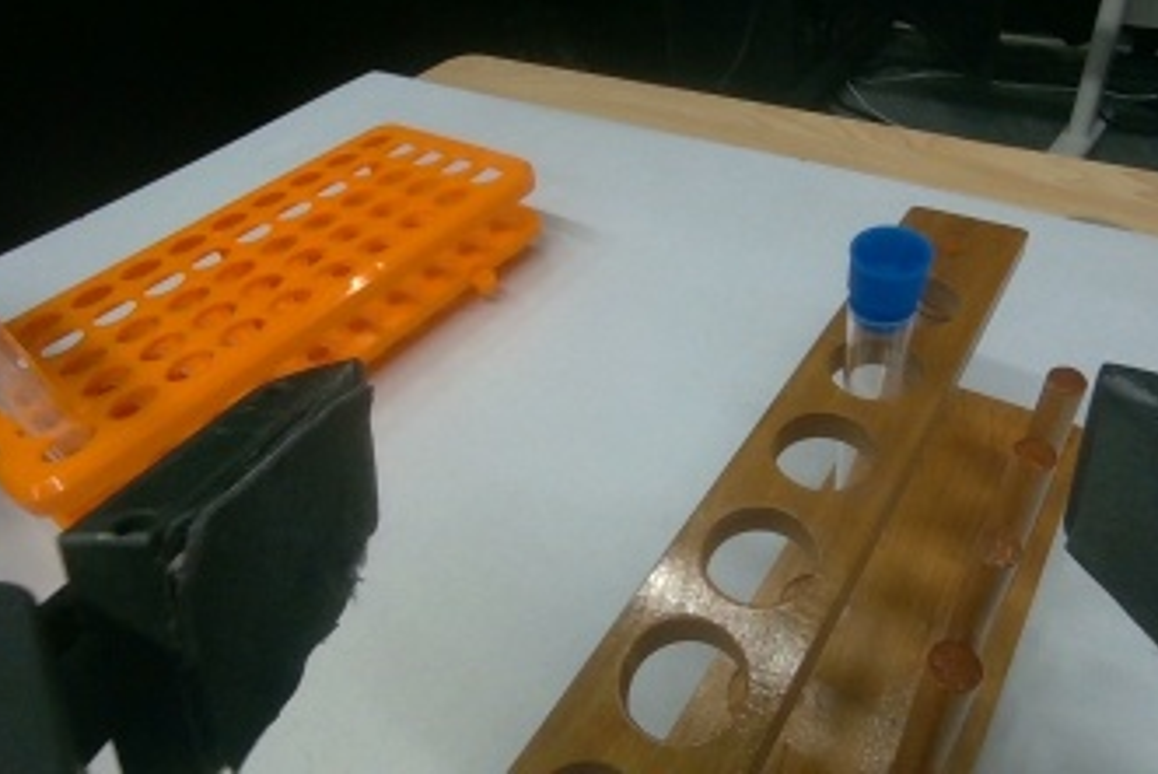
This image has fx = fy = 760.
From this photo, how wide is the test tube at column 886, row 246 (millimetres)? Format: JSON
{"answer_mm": 13}
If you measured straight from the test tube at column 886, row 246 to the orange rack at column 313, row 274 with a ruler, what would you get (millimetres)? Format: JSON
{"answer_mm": 251}
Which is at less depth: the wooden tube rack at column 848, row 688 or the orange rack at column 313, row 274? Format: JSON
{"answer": "wooden tube rack"}
